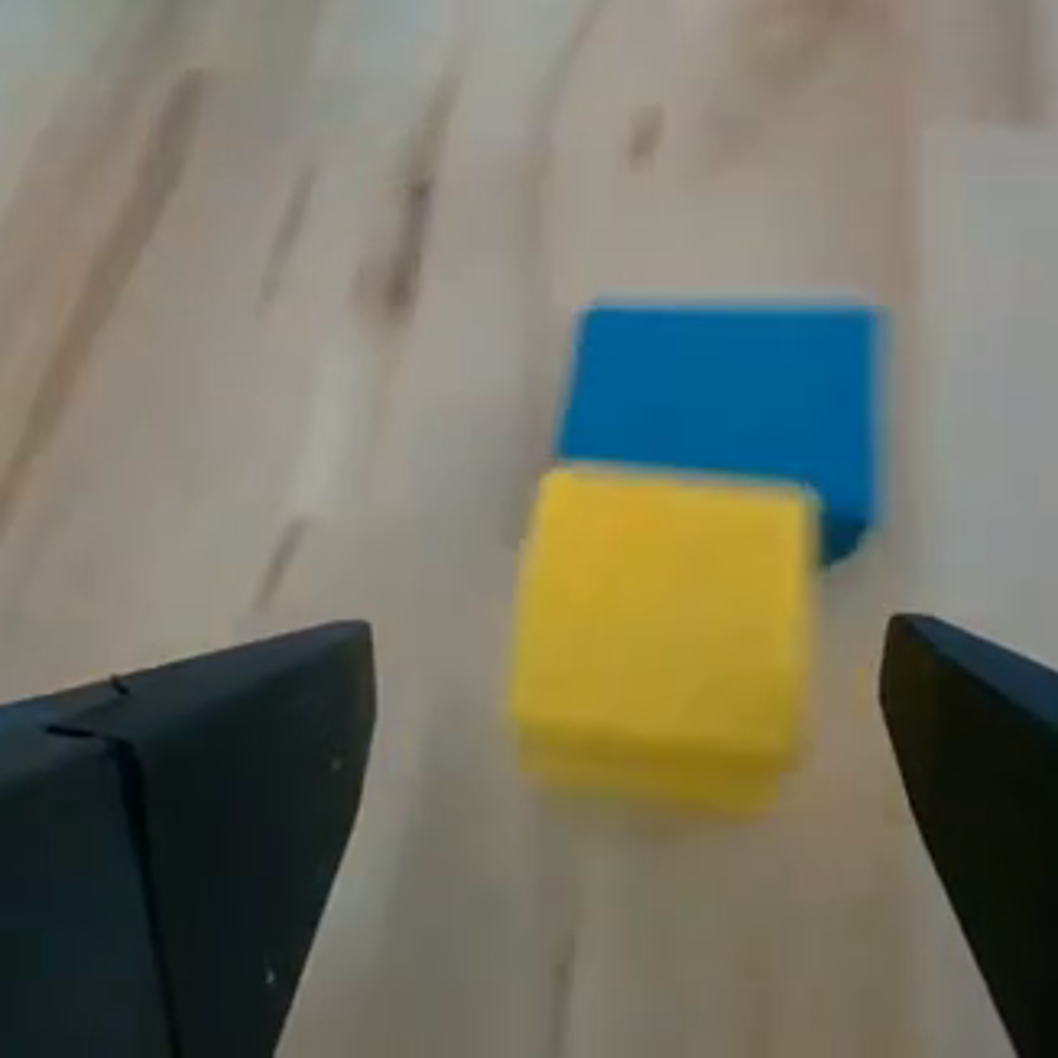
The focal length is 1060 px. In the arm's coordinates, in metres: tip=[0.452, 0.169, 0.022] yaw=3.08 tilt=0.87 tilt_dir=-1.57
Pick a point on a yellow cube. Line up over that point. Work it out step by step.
Yellow cube: pixel (666, 634)
Spot straight below the gripper: (626, 669)
Gap right in the image ≈ 0.004 m
Gap up in the image ≈ 0.001 m
Image right, in the arm's axes = (cos(yaw), sin(yaw)) = (cos(3.08), sin(3.08)) = (-0.998, 0.062)
Image up, in the arm's axes = (-sin(yaw), cos(yaw)) = (-0.062, -0.998)
Move = gap right × image right + gap up × image up = 0.004 × (-0.998, 0.062) + 0.001 × (-0.062, -0.998) = (-0.004, -0.001) m
Target = tip + move = (0.452, 0.169) + (-0.004, -0.001) = (0.448, 0.168) m
Length of the move = √((-0.004)² + (-0.001)²) = 0.004 m
Lined up to begin with (within 0.02 m)? 0.004 < 0.02, so yes
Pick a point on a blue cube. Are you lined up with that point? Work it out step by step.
Blue cube: pixel (731, 420)
Spot straight below the gripper: (626, 669)
Gap right in the image ≈ 0.014 m
Gap up in the image ≈ 0.032 m
Image right, in the arm's axes = (cos(yaw), sin(yaw)) = (cos(3.08), sin(3.08)) = (-0.998, 0.062)
Image up, in the arm's axes = (-sin(yaw), cos(yaw)) = (-0.062, -0.998)
Move = gap right × image right + gap up × image up = 0.014 × (-0.998, 0.062) + 0.032 × (-0.062, -0.998) = (-0.016, -0.031) m
Target = tip + move = (0.452, 0.169) + (-0.016, -0.031) = (0.436, 0.138) m
Length of the move = √((-0.016)² + (-0.031)²) = 0.035 m
Lined up (within 0.02 m)? 0.035 ≥ 0.02, so no
